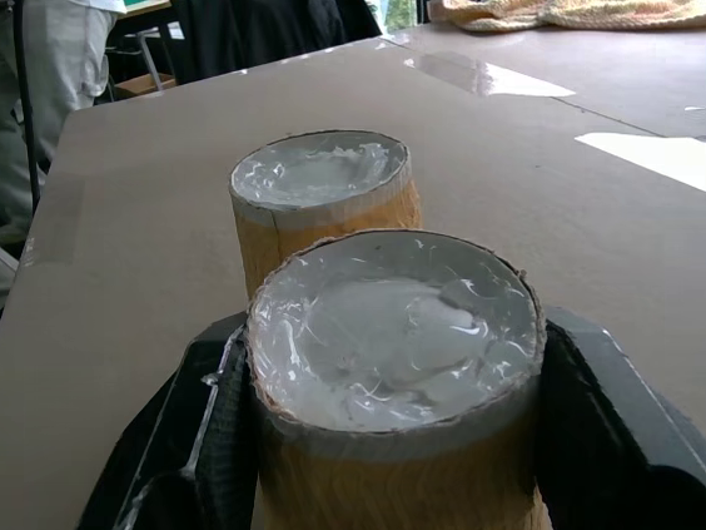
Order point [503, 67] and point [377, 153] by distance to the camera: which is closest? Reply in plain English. That would be point [377, 153].
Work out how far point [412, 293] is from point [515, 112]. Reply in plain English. They're about 32.4 centimeters apart.
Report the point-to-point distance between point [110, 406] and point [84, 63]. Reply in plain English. 127.5 centimeters or so.
